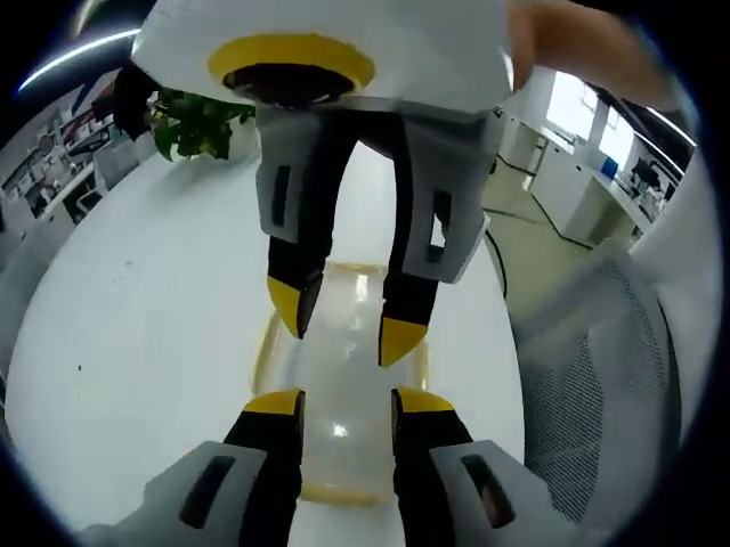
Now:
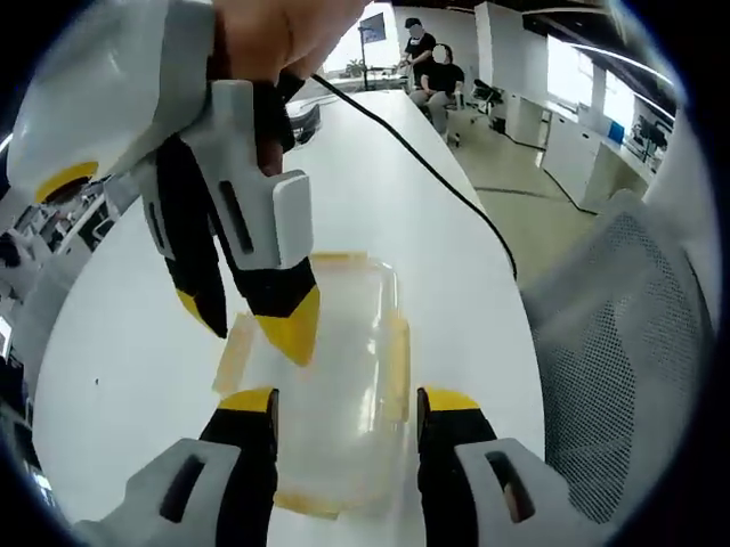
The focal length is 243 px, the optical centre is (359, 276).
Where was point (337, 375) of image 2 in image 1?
[346, 375]
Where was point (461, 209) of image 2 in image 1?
hidden
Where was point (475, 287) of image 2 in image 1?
[469, 305]
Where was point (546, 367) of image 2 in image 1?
[527, 379]
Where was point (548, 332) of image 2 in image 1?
[528, 350]
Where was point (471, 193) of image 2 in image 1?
hidden
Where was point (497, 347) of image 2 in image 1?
[486, 359]
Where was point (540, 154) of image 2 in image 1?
[529, 178]
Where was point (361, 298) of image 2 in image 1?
[368, 304]
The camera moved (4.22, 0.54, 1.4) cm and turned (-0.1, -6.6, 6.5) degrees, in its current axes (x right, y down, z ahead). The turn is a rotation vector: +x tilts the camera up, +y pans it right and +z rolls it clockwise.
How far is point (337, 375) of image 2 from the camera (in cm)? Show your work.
Match in image 1: (346, 375)
Lens distortion: small
Without the rotation = (346, 375) rotated by (0.1, 6.6, -6.5) degrees = (385, 374)
Parallax in x = 385 - 337 = 48 px
Pixels from centre = 385 - 359 = 26 px
Depth = (focal length · move right - pixels from centre · move ahead) / parallax = (243 · 4.22 - 26 · 1.4) / 48 = (1025.46 - 36.4) / 48 = 989.06 / 48 = 20.6 cm
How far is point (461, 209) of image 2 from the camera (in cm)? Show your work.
Match in image 1: hidden, so can't triangulate
Depth ≈ 33.4 cm
